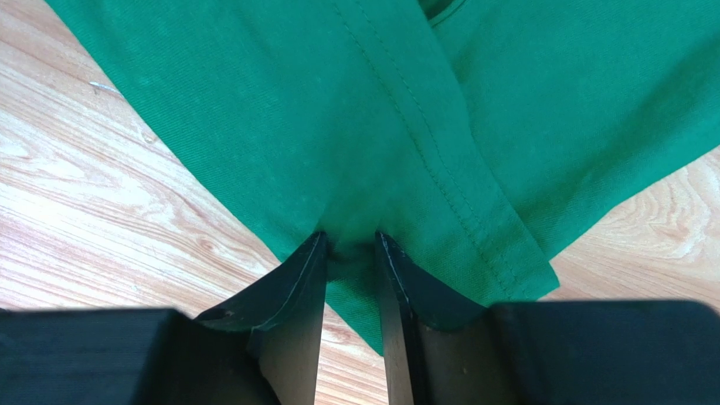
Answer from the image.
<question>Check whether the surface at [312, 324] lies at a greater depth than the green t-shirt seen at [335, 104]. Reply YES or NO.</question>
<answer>NO.</answer>
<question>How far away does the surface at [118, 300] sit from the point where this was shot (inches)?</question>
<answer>Approximately 6.5 in.</answer>
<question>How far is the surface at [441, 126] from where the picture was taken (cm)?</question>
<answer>Approximately 13.1 cm.</answer>
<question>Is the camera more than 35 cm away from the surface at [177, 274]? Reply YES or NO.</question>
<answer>NO.</answer>
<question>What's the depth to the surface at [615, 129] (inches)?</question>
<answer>Approximately 5.3 in.</answer>
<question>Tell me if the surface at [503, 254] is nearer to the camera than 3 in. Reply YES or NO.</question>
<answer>NO.</answer>
